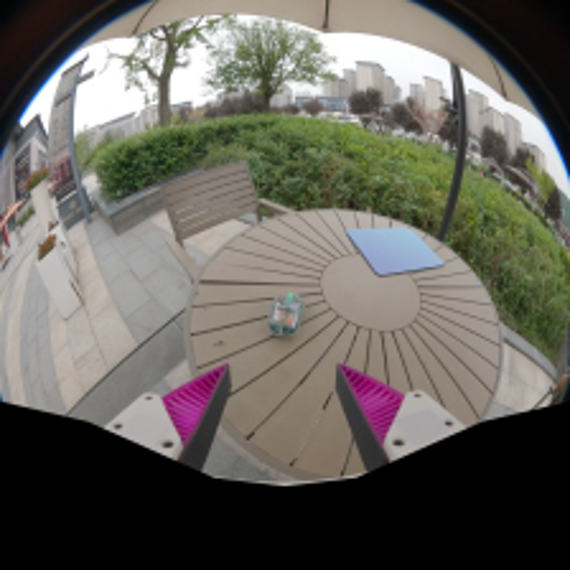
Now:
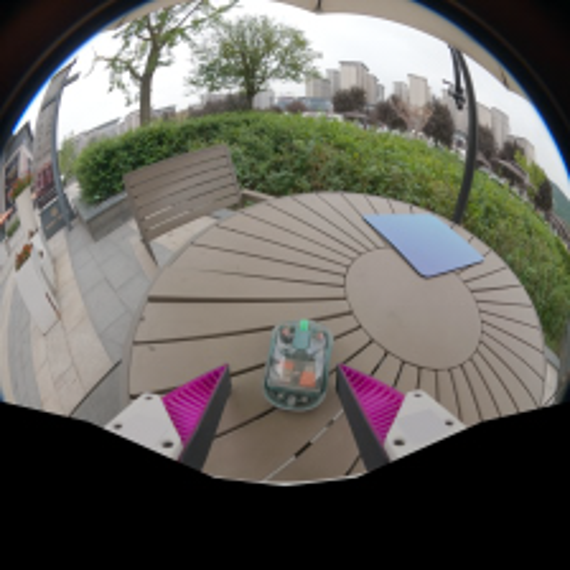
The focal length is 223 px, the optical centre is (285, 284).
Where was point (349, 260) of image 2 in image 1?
[327, 262]
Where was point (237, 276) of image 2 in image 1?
[256, 270]
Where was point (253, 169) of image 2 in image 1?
[269, 173]
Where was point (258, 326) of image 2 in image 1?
[267, 298]
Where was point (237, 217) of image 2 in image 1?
[256, 229]
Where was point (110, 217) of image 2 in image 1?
[133, 213]
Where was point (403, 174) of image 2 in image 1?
[404, 184]
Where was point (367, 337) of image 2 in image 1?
[328, 307]
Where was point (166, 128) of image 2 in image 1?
[186, 130]
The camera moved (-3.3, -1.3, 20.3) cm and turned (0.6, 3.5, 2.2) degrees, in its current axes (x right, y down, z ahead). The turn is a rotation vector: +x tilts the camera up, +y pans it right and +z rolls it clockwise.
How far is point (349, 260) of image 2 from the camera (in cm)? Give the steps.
In image 1: (327, 262)
Lens distortion: small
Without the rotation = (327, 262) rotated by (-0.6, -3.5, -2.2) degrees = (312, 263)
Disparity in x = 312 − 349 = -37 px
Pixels from centre = 312 − 285 = 27 px
Depth = (focal length × move right − pixels from centre × move ahead) / disparity = (223 × (-3.3) − 27 × 20.3) / (-37) = (-735.9 − 548.1) / (-37) = -1284 / (-37) = 34.7 cm
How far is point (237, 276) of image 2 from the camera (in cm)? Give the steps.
In image 1: (256, 270)
Lens distortion: small
Without the rotation = (256, 270) rotated by (-0.6, -3.5, -2.2) degrees = (242, 274)
Disparity in x = 242 − 237 = 5 px, too small to triangulate
Depth by eye ≈ 31.2 cm
